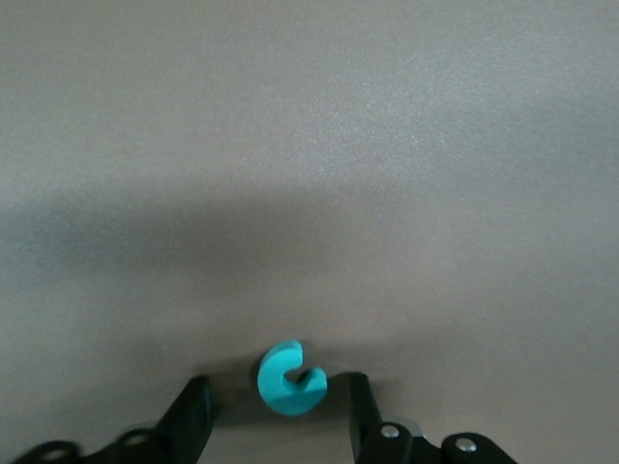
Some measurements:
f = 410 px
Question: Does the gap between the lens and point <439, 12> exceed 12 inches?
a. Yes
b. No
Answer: b

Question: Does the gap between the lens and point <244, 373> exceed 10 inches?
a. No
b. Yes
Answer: a

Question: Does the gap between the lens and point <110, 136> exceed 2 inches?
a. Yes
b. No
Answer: a

